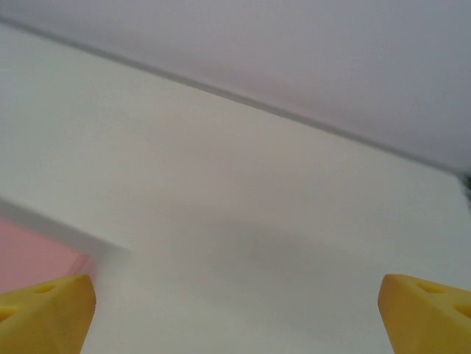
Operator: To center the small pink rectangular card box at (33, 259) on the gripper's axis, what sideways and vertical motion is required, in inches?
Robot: left 7.4 inches / down 4.3 inches
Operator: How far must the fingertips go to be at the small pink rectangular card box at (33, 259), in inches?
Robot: approx. 10.0 inches
